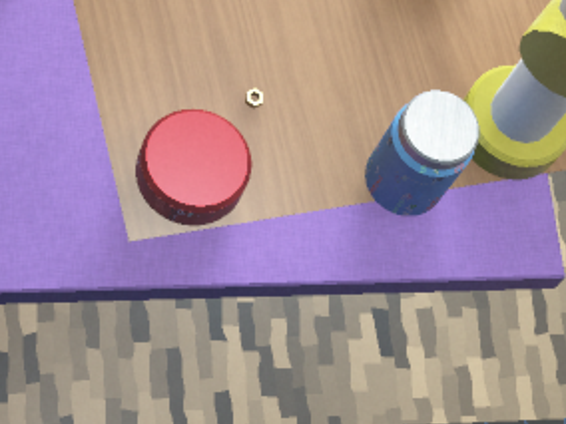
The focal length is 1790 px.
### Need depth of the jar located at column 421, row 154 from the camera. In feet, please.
4.3 ft

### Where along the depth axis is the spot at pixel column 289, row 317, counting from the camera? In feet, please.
7.0 ft

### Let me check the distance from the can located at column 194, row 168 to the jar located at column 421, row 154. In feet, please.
0.6 ft

